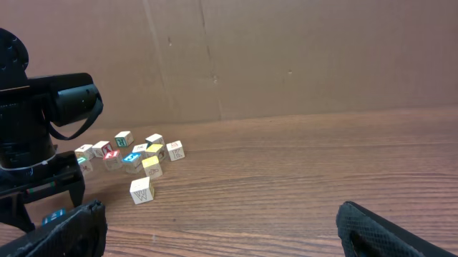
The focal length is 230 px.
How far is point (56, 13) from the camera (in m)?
0.627
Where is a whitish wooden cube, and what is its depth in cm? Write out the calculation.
Location: (142, 189)
Edges: (139, 179), (145, 201)
Apparent span = sqrt((145 - 139)^2 + (201 - 179)^2) = 23 px
Real span: about 3.8 cm
Distance = focal length * real span / apparent span = 230 * 3.8 / 23 = 38.0 cm
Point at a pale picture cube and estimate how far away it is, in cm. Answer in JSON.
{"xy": [124, 138], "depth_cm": 58.6}
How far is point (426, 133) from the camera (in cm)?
44.5
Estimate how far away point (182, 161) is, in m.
0.490
